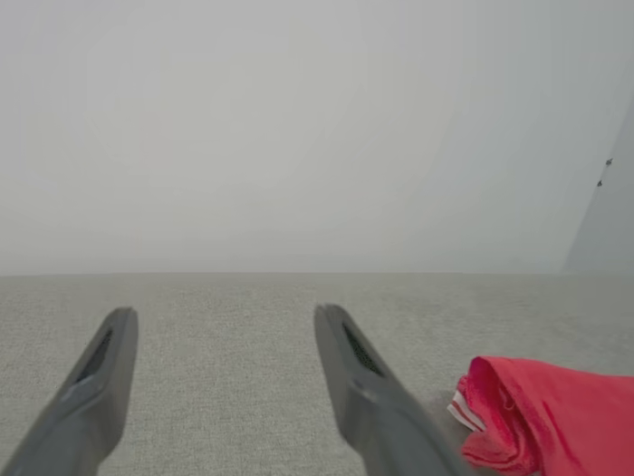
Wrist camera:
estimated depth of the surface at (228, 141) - 24.2 in
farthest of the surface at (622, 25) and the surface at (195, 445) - the surface at (622, 25)
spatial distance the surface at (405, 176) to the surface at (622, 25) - 14.6 in
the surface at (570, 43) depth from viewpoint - 28.3 in
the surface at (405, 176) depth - 28.3 in
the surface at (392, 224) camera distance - 29.3 in
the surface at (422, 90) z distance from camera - 26.6 in
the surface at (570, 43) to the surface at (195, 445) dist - 29.5 in
